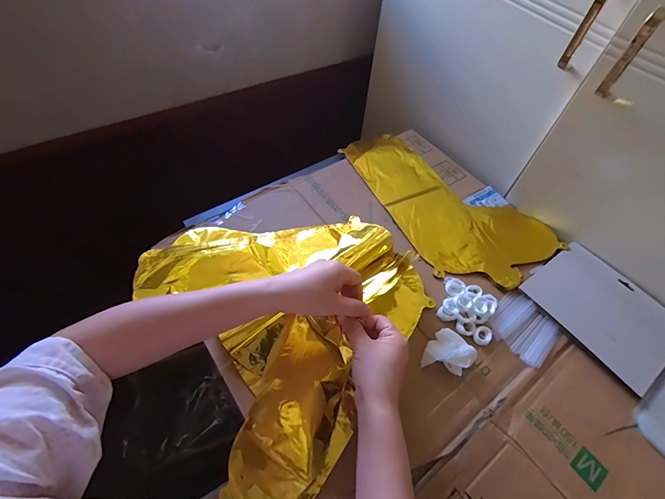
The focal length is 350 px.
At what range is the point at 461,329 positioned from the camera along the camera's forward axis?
1.598 feet

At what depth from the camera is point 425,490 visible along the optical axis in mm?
384

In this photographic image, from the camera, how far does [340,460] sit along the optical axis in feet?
1.28

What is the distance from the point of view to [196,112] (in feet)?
2.95

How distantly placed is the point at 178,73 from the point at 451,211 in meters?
0.69

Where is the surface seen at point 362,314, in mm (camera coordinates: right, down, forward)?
(34, 74, 395)

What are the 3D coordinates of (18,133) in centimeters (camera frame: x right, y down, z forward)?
(-67.0, -24.7, 73.7)

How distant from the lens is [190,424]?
2.791 ft

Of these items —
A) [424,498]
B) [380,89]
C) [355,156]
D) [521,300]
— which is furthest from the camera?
[380,89]

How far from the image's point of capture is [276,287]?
0.36 metres

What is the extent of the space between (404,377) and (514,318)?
0.20m

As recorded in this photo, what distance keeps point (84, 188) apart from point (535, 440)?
3.609 feet

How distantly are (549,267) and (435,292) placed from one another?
0.21 m

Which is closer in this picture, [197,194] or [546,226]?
[546,226]

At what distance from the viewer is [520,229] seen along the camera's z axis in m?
0.61

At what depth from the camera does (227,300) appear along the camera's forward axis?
35.0cm

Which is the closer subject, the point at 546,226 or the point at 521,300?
the point at 521,300

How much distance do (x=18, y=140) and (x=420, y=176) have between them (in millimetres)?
862

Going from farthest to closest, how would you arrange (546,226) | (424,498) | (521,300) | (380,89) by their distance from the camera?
(380,89)
(546,226)
(521,300)
(424,498)

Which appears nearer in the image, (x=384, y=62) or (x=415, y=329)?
(x=415, y=329)

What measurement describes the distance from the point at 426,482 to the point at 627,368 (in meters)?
0.33

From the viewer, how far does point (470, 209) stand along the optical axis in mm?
631

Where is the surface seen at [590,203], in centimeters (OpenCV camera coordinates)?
(43.9, -7.8, 58.7)
